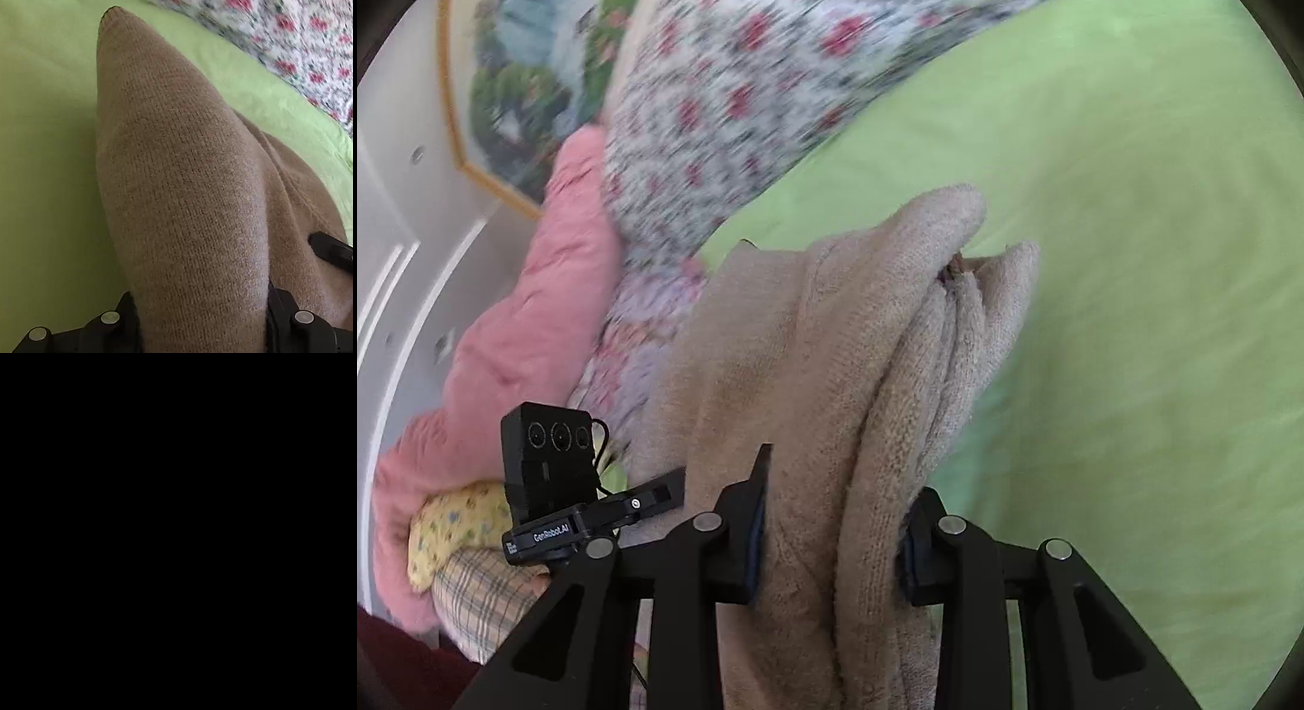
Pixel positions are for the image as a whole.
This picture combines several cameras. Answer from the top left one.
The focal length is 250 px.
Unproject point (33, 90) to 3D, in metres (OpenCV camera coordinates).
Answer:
(-0.147, -0.090, 0.220)

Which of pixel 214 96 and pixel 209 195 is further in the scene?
pixel 214 96

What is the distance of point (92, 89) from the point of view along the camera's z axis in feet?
0.875

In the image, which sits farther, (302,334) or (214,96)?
(214,96)

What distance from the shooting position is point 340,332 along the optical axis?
6.6 cm

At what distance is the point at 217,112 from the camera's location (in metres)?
0.110

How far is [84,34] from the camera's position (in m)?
0.287

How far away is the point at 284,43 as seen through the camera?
411 millimetres

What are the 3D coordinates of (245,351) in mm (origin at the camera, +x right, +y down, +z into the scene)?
(21, 56, 66)

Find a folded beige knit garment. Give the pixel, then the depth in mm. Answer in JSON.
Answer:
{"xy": [179, 190], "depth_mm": 88}

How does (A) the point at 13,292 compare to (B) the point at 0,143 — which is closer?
(A) the point at 13,292

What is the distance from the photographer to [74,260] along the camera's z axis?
0.152 meters

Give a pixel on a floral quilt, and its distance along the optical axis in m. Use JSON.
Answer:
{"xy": [274, 10], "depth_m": 0.356}

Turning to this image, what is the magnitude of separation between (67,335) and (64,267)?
0.082 meters

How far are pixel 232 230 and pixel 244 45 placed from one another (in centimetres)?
44.6

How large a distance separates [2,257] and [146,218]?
11.3 centimetres

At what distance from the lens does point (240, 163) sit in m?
0.098

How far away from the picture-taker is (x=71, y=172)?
0.192 m

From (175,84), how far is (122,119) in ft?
0.097
